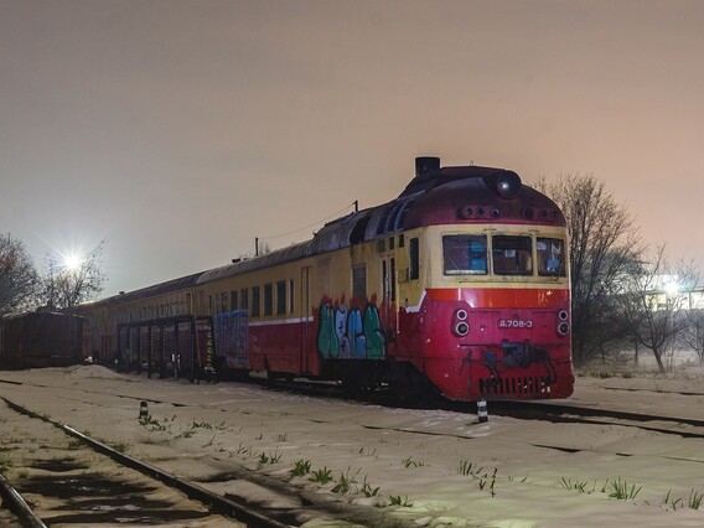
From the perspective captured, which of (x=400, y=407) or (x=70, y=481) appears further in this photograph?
(x=400, y=407)

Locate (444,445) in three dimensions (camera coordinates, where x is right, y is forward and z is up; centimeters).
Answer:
(122, 1250, -240)

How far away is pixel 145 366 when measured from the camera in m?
43.8

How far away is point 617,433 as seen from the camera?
1287 cm

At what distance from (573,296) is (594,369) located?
9.89 feet

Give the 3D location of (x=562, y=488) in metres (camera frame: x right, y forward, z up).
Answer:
(1.96, 8.80, -2.10)

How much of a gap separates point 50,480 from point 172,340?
26.3 metres

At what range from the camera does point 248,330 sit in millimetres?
26567

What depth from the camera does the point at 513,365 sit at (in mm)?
15620

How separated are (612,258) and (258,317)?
18909 mm

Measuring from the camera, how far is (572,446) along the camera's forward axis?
12.0 meters

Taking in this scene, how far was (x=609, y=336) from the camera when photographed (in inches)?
1530

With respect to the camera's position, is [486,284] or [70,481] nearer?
[70,481]

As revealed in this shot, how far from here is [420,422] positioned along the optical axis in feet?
49.8

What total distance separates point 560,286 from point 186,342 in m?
20.1

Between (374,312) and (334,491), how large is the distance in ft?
28.8

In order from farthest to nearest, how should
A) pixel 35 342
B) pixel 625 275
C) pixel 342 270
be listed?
pixel 35 342
pixel 625 275
pixel 342 270

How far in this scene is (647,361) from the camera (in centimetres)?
6251

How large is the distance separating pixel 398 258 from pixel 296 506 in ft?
28.9

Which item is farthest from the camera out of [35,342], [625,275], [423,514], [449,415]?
[35,342]

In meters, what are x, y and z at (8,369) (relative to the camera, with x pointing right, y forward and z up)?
(-19.90, 54.58, -6.13)

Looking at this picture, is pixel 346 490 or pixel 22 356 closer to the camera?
pixel 346 490

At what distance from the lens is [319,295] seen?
820 inches
